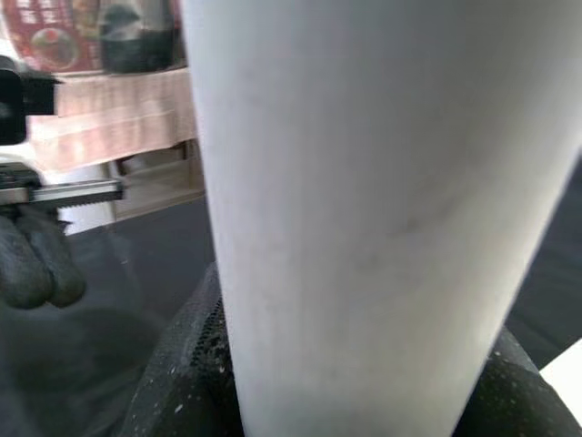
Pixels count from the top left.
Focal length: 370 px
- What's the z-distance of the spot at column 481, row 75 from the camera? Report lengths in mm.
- The depth is 38mm.
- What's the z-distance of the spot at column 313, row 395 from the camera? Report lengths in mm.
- The depth is 60mm.
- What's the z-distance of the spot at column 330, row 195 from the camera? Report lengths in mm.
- The depth is 46mm.
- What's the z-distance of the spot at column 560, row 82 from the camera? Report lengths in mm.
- The depth is 40mm.
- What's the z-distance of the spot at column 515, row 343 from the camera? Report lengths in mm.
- The depth is 68mm.
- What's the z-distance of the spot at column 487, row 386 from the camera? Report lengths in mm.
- The depth is 64mm.
